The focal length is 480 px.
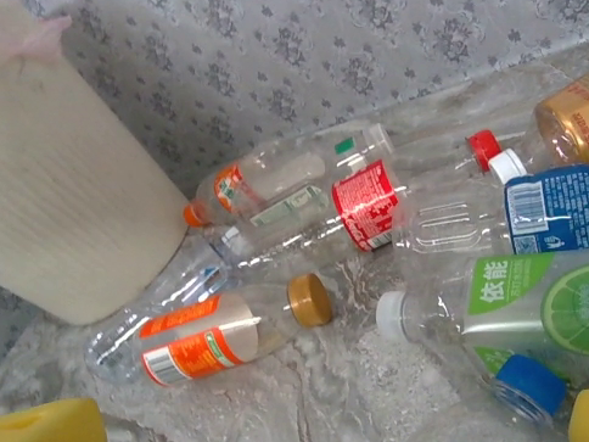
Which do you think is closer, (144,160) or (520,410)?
(520,410)

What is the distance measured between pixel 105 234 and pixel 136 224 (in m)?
0.037

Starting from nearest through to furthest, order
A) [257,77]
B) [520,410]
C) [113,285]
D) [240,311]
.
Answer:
1. [520,410]
2. [240,311]
3. [113,285]
4. [257,77]

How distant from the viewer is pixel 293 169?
48.0cm

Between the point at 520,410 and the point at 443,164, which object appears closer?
the point at 520,410

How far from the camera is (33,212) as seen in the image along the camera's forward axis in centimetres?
47.5

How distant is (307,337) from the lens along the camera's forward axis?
0.370m

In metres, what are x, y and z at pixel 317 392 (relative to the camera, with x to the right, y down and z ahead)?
(0.016, 0.121, 0.329)

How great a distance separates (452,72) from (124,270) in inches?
16.86

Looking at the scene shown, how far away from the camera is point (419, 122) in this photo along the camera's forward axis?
0.486m

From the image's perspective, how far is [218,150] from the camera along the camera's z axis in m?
0.734

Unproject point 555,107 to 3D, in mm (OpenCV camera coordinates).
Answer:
(165, -72, 290)

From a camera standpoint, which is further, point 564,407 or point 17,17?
point 17,17

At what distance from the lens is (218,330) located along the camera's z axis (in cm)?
35.5

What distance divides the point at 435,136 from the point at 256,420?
300mm

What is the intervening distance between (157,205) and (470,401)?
0.429 metres

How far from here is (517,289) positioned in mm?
228

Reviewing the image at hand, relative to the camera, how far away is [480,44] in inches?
19.07

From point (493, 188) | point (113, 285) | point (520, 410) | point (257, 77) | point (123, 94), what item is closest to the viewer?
point (520, 410)

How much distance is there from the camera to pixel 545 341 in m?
0.212

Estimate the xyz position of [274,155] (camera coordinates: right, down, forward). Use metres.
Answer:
(-0.021, -0.070, 0.516)

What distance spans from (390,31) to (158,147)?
1.382ft

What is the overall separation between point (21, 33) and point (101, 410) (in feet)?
1.197
